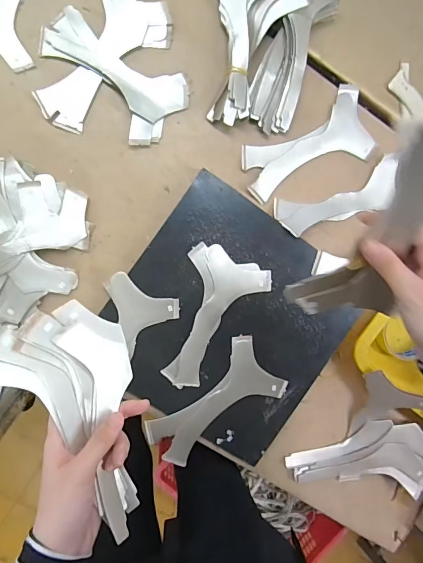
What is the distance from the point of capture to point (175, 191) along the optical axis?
1.686ft

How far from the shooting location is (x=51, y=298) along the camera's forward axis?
497mm

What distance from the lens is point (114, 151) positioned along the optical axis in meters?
0.496

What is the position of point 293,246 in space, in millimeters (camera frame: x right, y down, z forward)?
(111, -48, 515)

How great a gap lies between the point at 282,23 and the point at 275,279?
329 mm

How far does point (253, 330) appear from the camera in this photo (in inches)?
20.59

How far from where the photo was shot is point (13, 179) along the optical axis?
459mm

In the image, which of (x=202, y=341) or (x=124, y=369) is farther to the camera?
(x=202, y=341)

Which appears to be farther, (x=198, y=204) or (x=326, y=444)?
(x=326, y=444)

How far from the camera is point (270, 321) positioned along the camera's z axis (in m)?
0.524

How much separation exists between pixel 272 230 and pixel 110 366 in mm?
275

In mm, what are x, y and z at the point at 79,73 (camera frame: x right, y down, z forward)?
(-169, -266, 478)

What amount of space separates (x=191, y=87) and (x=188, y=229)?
18.9 centimetres

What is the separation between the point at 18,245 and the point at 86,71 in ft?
0.779

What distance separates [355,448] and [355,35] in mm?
593

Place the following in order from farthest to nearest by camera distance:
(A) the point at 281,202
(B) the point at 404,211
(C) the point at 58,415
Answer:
(A) the point at 281,202
(C) the point at 58,415
(B) the point at 404,211

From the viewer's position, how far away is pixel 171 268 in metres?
0.499

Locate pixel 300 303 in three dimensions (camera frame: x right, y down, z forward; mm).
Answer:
(87, 22, 372)

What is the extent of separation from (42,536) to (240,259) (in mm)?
356

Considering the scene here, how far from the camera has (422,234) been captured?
30.0cm

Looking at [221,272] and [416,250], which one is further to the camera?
[221,272]

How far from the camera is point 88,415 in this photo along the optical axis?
348mm

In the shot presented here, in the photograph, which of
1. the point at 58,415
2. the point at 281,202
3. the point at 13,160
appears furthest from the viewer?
the point at 281,202
